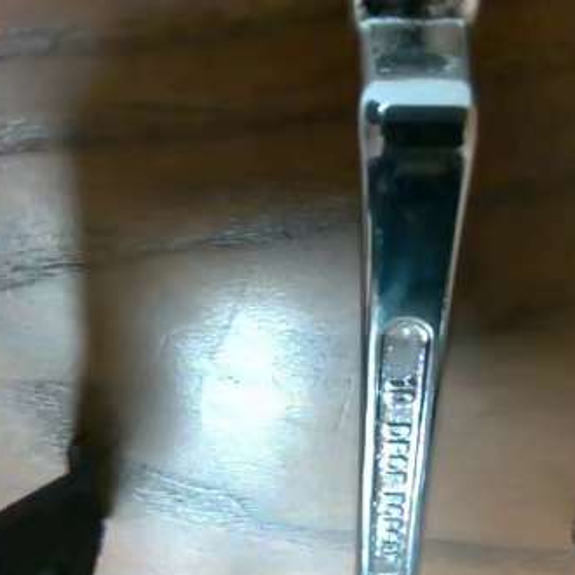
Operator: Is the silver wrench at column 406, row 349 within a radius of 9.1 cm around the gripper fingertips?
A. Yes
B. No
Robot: A
